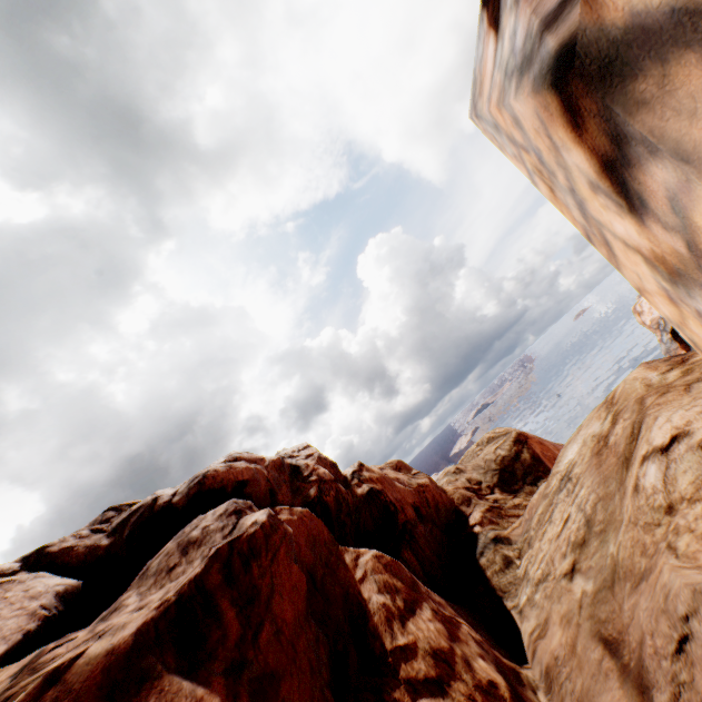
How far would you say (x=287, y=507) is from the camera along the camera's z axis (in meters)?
12.0

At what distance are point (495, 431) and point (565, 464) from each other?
52.5ft

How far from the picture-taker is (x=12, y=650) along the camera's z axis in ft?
20.3

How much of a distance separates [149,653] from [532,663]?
10.1 metres

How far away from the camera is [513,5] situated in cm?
368

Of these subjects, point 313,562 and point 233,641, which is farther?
point 313,562

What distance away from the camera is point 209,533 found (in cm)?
878

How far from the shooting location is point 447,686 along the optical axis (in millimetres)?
7427

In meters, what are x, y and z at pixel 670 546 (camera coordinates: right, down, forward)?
(5.81, 3.58, 6.49)

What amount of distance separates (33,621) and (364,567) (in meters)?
7.91

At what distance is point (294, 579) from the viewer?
821 cm

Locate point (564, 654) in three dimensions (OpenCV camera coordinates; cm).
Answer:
(519, 741, 867)

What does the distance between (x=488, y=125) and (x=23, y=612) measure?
12287 mm

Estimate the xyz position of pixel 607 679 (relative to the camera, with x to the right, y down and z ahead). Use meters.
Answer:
(5.09, 6.52, 7.06)

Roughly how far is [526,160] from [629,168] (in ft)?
9.64

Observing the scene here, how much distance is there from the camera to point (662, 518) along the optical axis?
740cm

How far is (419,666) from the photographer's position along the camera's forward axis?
7.80 m

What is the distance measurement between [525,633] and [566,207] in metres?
12.4

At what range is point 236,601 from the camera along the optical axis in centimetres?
703

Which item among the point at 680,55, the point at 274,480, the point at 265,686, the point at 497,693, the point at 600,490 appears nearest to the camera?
the point at 680,55

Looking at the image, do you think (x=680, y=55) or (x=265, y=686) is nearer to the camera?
(x=680, y=55)

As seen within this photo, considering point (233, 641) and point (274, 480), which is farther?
point (274, 480)

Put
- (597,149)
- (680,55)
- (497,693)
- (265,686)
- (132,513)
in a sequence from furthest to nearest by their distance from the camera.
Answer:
(132,513)
(497,693)
(265,686)
(597,149)
(680,55)
